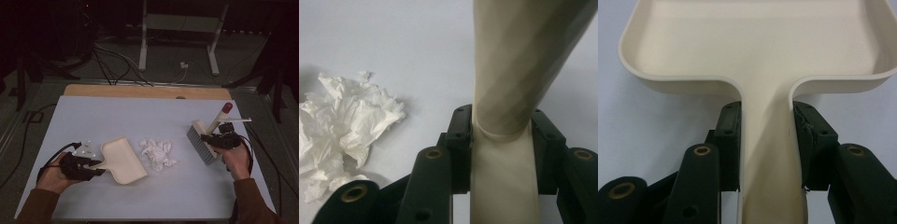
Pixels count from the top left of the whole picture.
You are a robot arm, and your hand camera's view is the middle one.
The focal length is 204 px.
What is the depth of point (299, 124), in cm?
16.8
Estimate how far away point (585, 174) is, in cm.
6.1
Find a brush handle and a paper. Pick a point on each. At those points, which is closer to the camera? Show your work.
Brush handle: at (507, 116), depth ≈ 7.0 cm
Paper: at (338, 135), depth ≈ 18.6 cm
Depths: 7.0 < 18.6
Closer to the camera: brush handle
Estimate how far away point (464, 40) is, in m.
0.238
